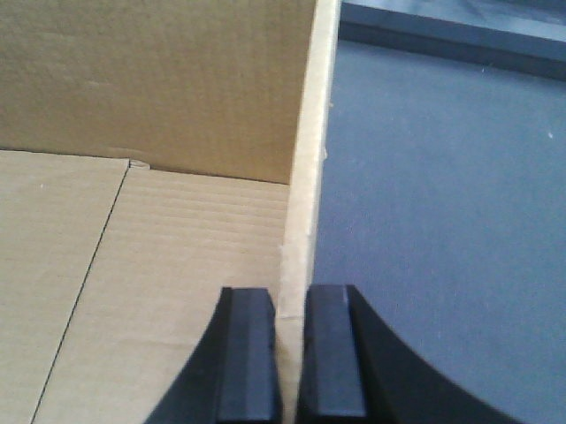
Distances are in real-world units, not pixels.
The segment joining the point at (291, 362) and the point at (503, 162) has a length of 66.6 cm.
The segment joining the point at (34, 391) and the point at (451, 113) has a length of 68.5 cm.
The segment joining the point at (360, 346) and the point at (366, 347) has a length of 0.2 cm.
The point at (503, 162) has a depth from the camera of 66.2 cm.
Comparing the point at (412, 382) with the point at (291, 362), the object at greater depth is the point at (291, 362).
Checking the point at (451, 113) against the point at (366, 347), the one with less depth is the point at (366, 347).
